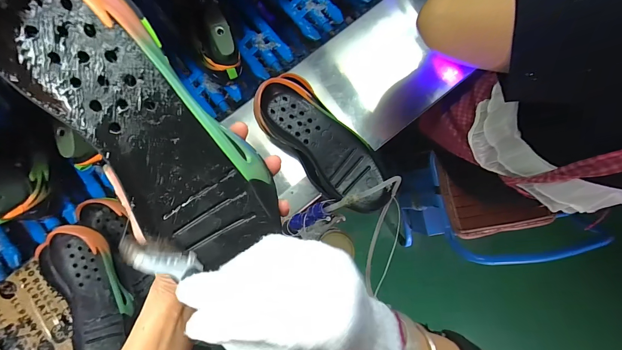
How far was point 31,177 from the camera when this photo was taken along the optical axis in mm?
542

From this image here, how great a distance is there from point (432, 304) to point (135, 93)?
1.403 metres

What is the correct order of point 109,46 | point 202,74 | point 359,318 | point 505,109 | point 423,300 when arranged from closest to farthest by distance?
point 359,318 < point 109,46 < point 505,109 < point 202,74 < point 423,300

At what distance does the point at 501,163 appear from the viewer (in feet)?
1.903

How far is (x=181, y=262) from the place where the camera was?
22.7 cm

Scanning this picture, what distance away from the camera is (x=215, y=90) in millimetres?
634

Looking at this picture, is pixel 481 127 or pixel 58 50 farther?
pixel 481 127

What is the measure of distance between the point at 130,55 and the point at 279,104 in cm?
30.8

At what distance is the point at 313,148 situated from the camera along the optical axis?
50.3 cm

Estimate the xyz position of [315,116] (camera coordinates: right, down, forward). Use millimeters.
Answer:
(7, -100, 509)

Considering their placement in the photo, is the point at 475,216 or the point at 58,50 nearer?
the point at 58,50

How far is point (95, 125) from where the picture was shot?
0.211 m

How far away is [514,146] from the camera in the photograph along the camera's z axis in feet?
1.802

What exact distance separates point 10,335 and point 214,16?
69.1cm

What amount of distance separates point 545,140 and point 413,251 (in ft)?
3.016

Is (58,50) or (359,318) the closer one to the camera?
(359,318)

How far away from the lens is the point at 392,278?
1449 mm

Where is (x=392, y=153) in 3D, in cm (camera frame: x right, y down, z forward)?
(32.3, -8.4, 118.0)

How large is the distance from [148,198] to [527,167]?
597 millimetres

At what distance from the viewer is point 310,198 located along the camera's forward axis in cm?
57.0

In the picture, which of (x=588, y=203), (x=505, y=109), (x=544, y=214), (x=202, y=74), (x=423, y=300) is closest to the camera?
(x=588, y=203)

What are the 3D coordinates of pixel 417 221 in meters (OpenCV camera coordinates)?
(0.444, 0.194, 1.245)

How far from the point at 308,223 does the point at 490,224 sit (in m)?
0.592
